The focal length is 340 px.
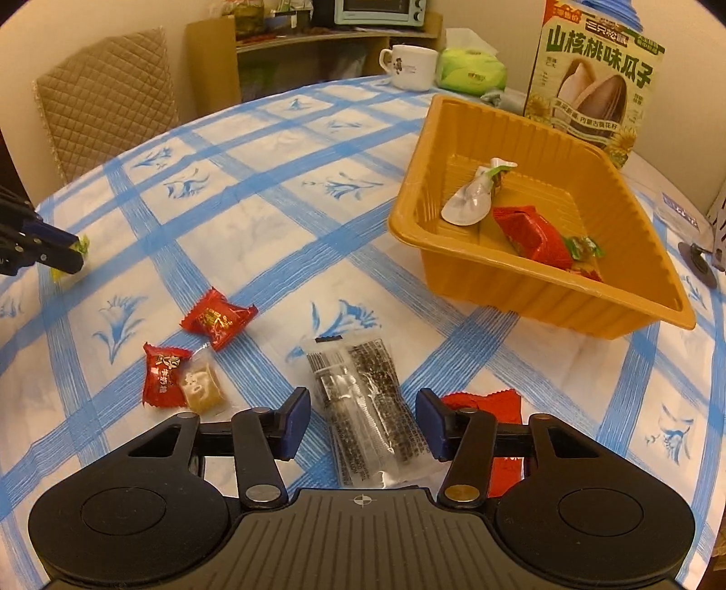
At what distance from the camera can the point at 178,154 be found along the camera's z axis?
1.134ft

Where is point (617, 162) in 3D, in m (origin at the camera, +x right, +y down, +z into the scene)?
(0.417, -0.249, 0.398)

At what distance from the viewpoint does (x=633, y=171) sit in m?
0.445

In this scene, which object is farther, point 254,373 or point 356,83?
point 356,83

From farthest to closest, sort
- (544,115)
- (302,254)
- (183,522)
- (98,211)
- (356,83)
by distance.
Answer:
(356,83) > (544,115) > (98,211) > (302,254) > (183,522)

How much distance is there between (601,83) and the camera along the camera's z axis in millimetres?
313

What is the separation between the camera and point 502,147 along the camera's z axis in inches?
12.99

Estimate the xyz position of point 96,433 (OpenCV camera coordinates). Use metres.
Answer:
(-0.160, 0.072, 0.148)

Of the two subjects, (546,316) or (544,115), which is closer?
(546,316)

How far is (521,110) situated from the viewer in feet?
1.516

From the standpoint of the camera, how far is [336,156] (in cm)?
33.5

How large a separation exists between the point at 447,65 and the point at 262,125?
0.402 meters

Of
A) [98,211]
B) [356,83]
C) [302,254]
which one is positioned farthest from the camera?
[356,83]

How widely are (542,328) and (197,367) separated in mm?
222

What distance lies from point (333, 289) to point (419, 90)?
51.2 centimetres

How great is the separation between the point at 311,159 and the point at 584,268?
0.289 m

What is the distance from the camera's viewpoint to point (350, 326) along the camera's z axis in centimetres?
20.6

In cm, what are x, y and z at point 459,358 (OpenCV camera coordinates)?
(5.8, 2.6, 19.7)

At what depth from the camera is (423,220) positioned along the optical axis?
0.668ft

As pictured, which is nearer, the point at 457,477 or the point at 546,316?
the point at 457,477

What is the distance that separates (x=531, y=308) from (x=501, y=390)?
0.063 metres

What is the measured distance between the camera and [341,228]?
261 mm

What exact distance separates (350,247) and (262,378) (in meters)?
0.118
